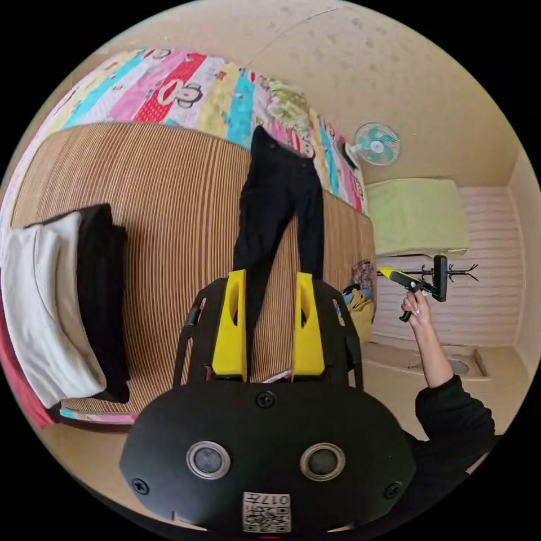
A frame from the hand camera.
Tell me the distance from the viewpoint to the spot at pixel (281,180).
53.3 centimeters

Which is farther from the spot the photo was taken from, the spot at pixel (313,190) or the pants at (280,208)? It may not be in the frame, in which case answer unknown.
The spot at pixel (313,190)

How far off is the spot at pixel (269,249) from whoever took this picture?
50.4 centimeters

